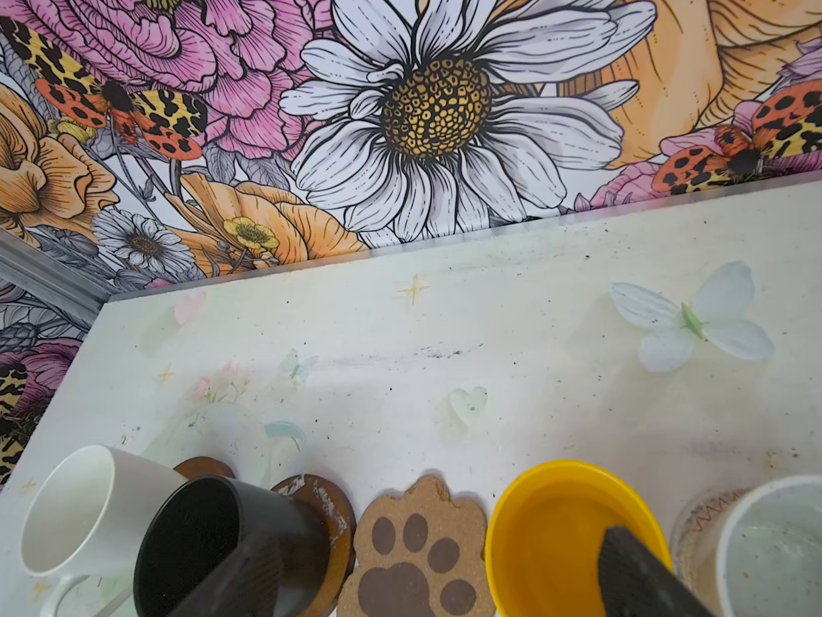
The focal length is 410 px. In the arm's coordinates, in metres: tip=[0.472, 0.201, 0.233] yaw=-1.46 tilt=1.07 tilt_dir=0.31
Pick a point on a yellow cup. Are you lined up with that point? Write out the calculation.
Yellow cup: pixel (557, 532)
Where the gripper would land, going straight down: (545, 578)
Error right in the picture ≈ 0.012 m
Error up in the picture ≈ 0.024 m
Picture right, in the arm's axes = (cos(yaw), sin(yaw)) = (cos(-1.46), sin(-1.46)) = (0.111, -0.994)
Picture up, in the arm's axes = (-sin(yaw), cos(yaw)) = (0.994, 0.111)
Move = error right * picture right + error up * picture up = 0.012 * (0.111, -0.994) + 0.024 * (0.994, 0.111) = (0.025, -0.009) m
Target = tip + move = (0.472, 0.201) + (0.025, -0.009) = (0.497, 0.192) m
Distance to move = sqrt(0.025^2 + (-0.009)^2) = 0.027 m
Lined up (within 0.02 m)? 0.027 >= 0.02, so no
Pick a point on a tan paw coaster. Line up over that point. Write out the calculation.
Tan paw coaster: pixel (416, 605)
Where the gripper would land, going straight down: (545, 578)
Error right in the picture ≈ -0.092 m
Error up in the picture ≈ -0.013 m
Picture right, in the arm's axes = (cos(yaw), sin(yaw)) = (cos(-1.46), sin(-1.46)) = (0.111, -0.994)
Picture up, in the arm's axes = (-sin(yaw), cos(yaw)) = (0.994, 0.111)
Move = error right * picture right + error up * picture up = -0.092 * (0.111, -0.994) + (-0.013) * (0.994, 0.111) = (-0.023, 0.090) m
Target = tip + move = (0.472, 0.201) + (-0.023, 0.090) = (0.449, 0.291) m
Distance to move = sqrt((-0.023)^2 + 0.090^2) = 0.093 m
Lined up already (within 0.02 m)? 0.093 >= 0.02, so no
